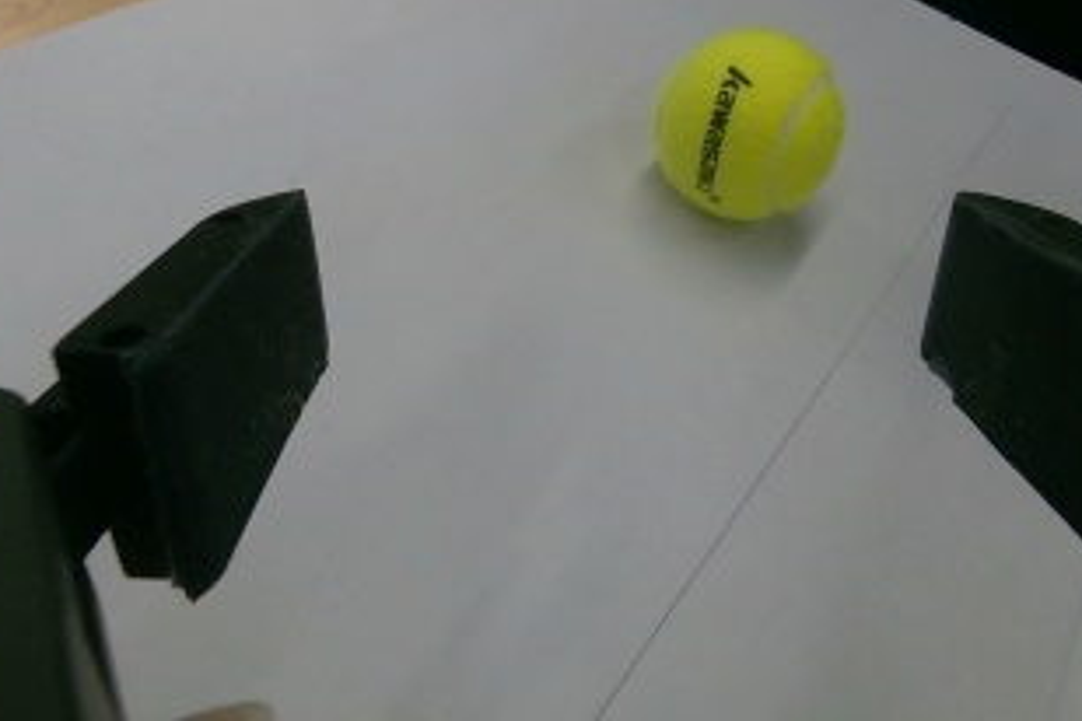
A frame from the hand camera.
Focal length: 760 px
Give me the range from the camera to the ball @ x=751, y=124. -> 0.242 m.
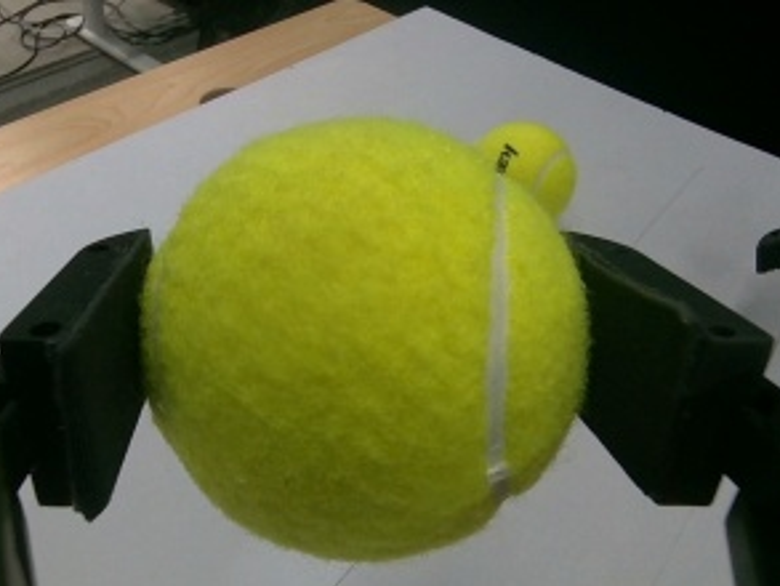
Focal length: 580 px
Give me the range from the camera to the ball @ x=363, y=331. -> 0.070 m.
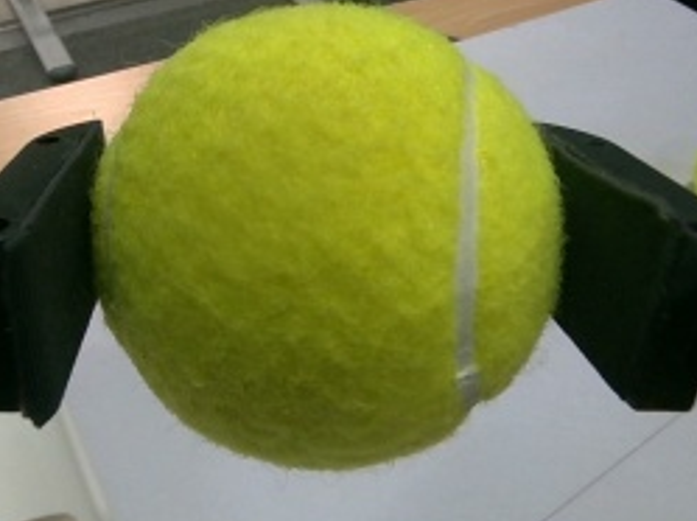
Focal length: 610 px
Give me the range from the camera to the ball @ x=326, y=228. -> 0.070 m.
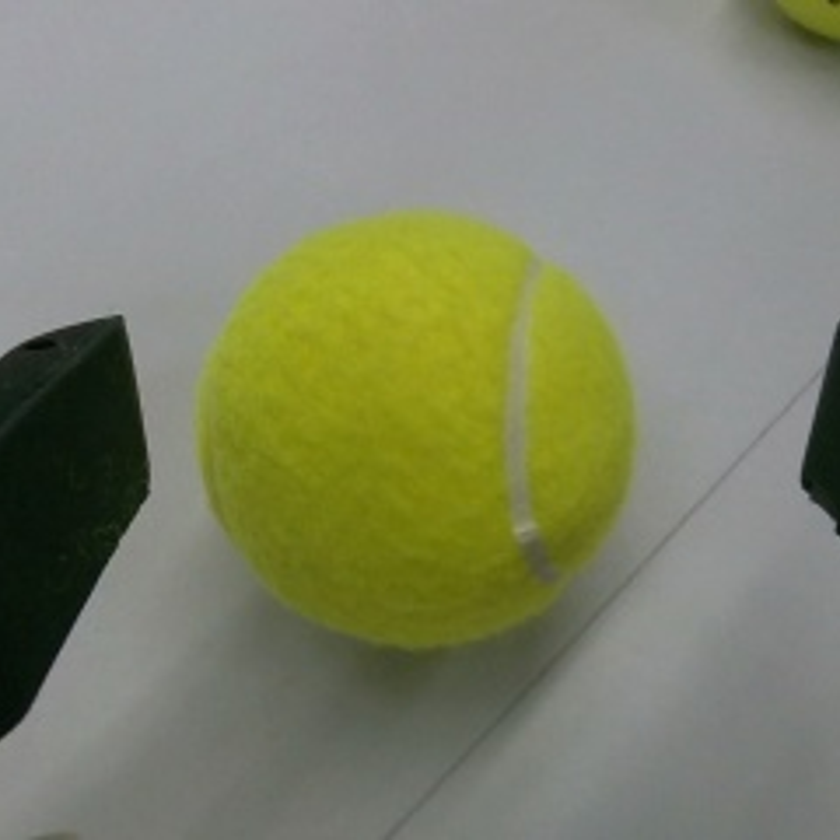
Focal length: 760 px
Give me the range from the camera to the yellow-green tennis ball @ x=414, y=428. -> 0.089 m.
